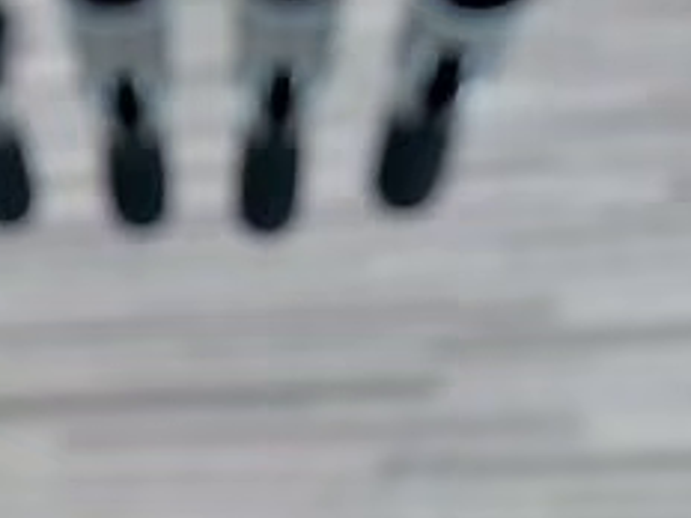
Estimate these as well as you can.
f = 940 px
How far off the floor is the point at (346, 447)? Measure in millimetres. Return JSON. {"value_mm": 0}
